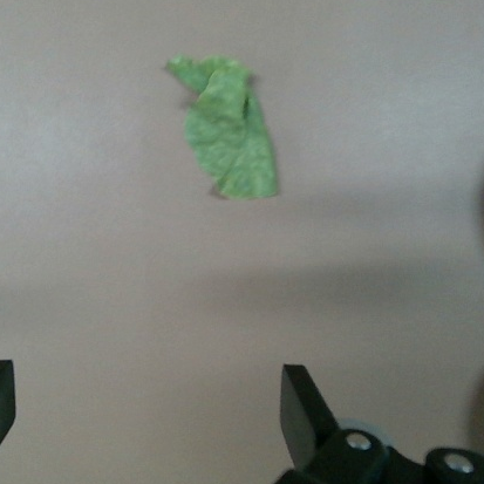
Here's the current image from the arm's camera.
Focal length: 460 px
the wrinkled green lettuce measured length: 12.8cm
the wrinkled green lettuce physical width: 6.9cm
viewer distance to the wrinkled green lettuce: 40.2cm
